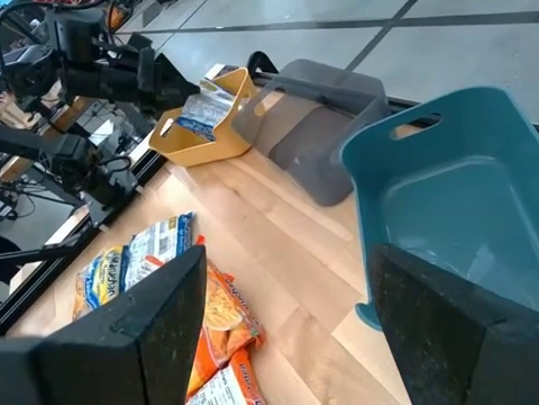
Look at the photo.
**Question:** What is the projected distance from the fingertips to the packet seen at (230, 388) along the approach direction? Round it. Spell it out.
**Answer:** Sixteen centimetres

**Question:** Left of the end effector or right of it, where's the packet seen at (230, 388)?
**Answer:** Left

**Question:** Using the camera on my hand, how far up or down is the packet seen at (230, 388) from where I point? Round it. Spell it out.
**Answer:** Down twenty-two centimetres

